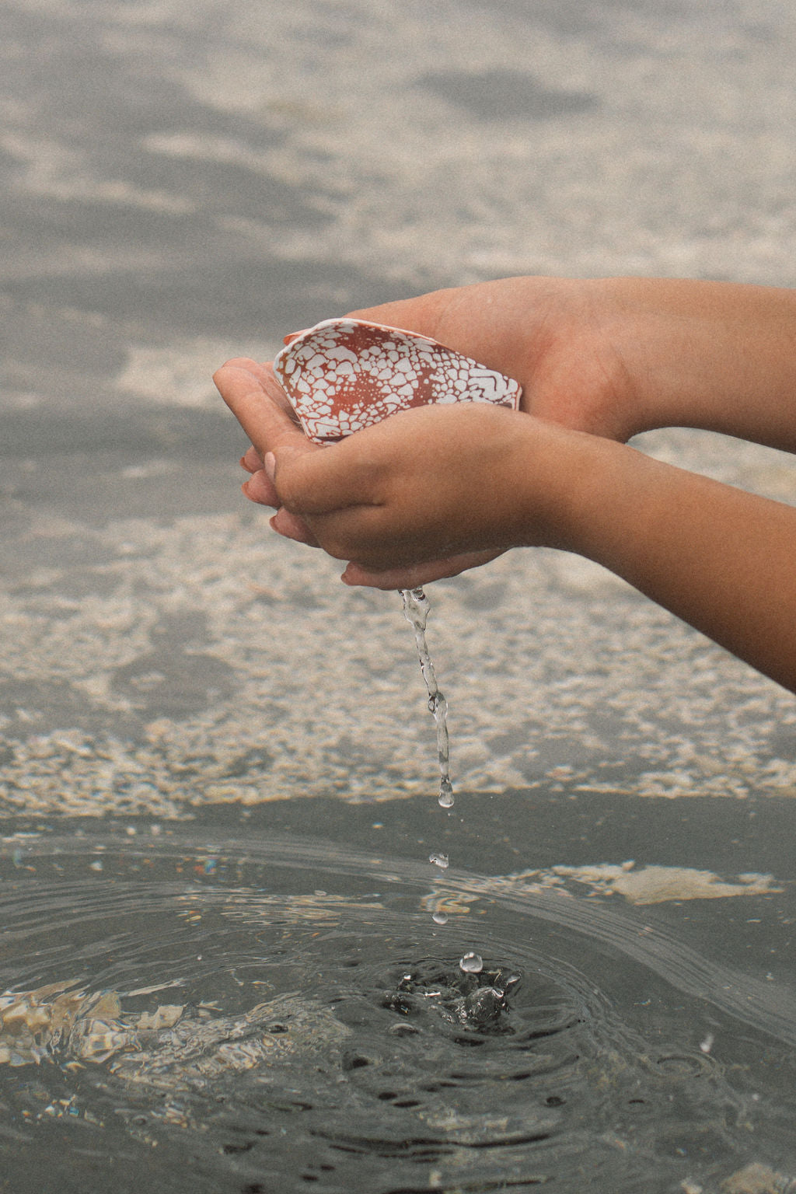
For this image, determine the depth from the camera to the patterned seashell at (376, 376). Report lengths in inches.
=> Its depth is about 31.2 inches.
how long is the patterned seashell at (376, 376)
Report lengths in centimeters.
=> I'd put the patterned seashell at (376, 376) at 9.3 centimeters.
